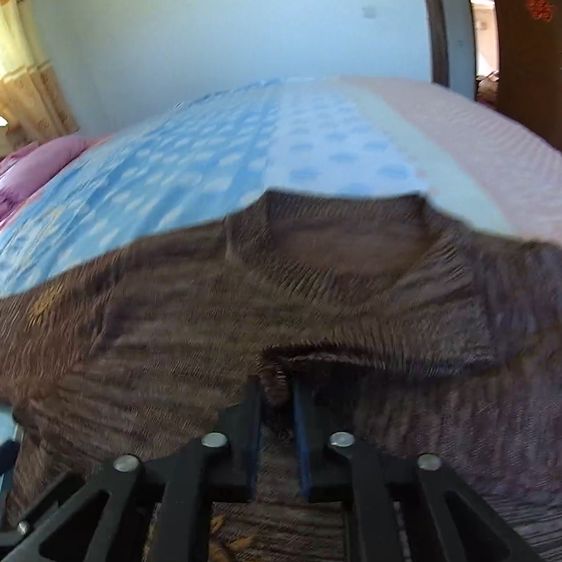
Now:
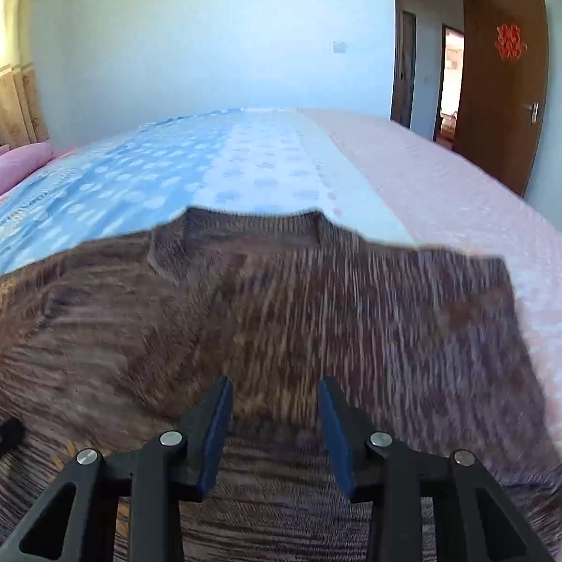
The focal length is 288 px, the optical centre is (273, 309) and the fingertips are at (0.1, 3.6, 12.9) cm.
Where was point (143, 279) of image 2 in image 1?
[226, 284]
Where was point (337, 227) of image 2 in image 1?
[442, 214]
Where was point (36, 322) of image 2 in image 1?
[92, 343]
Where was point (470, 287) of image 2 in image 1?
out of view
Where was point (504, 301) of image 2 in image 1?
out of view
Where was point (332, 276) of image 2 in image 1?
[441, 275]
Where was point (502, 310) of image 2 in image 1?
out of view
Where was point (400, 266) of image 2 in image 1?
[509, 262]
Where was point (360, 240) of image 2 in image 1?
[468, 229]
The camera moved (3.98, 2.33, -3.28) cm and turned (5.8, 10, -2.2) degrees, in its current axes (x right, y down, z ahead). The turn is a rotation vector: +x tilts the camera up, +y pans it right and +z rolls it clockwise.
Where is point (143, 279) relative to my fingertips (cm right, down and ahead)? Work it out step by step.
In image 1: (226, 284)
Lens distortion: too large to triangulate
Estimated depth ≈ 20.4 cm
Right of the camera ≈ -9.9 cm
Down from the camera ≈ -2.4 cm
From the fingertips = (right, down, depth) - fingertips = (-9.9, -2.4, 20.4) - (0.1, 3.6, 12.9) = (-10.0, -6.0, 7.5) cm
Would the fingertips close on that exact spot? no
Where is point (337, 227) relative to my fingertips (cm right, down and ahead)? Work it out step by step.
In image 1: (442, 214)
Lens distortion: too large to triangulate
Estimated depth ≈ 23.3 cm
Right of the camera ≈ 5.5 cm
Down from the camera ≈ -7.0 cm
From the fingertips = (right, down, depth) - fingertips = (5.5, -7.0, 23.3) - (0.1, 3.6, 12.9) = (5.4, -10.6, 10.4) cm
Would the fingertips close on that exact spot? no
